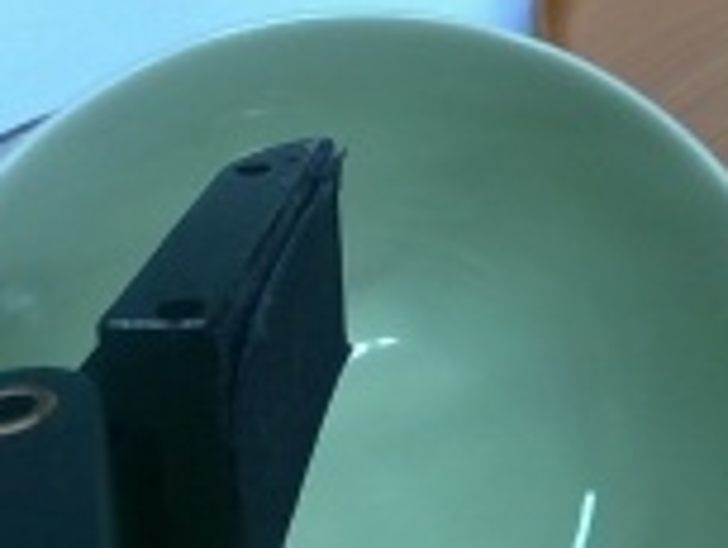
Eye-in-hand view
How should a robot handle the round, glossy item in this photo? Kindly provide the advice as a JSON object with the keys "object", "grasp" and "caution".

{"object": "green bowl", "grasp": "Close the gripper gently on the rim, with one finger inside and one outside.", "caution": "Use moderate force and keep it level, as the smooth surface may be slippery and could chip."}

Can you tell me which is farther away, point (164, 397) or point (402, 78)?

Point (402, 78)

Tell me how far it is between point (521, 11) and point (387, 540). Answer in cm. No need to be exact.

12 centimeters

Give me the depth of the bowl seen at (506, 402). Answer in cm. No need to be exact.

20 centimeters

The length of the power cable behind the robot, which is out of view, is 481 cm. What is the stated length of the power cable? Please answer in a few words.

481 cm

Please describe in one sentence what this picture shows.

The picture shows a close view of a dark gripper finger positioned over a smooth, glossy green bowl, with a brown surface and a pale bluish area visible behind it.

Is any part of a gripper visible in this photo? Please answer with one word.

Yes

